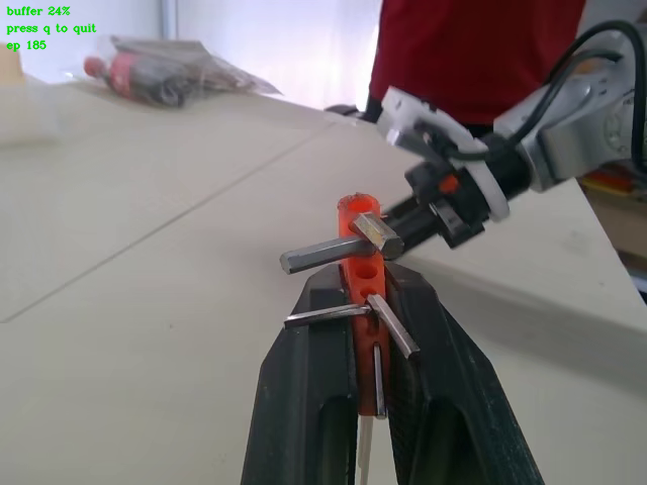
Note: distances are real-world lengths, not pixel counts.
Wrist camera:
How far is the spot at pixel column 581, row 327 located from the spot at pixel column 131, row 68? 61.6 cm.
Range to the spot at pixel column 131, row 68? 55.5 cm.
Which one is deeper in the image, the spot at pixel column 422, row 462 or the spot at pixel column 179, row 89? The spot at pixel column 179, row 89.
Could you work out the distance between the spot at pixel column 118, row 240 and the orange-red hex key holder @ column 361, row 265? 25.8 cm.
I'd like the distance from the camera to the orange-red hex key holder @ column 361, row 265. 8.1 cm.
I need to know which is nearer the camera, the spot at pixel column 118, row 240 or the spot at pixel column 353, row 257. The spot at pixel column 353, row 257.
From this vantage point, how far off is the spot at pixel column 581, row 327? 29.0 cm.
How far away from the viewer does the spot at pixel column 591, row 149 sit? 23.8 cm.
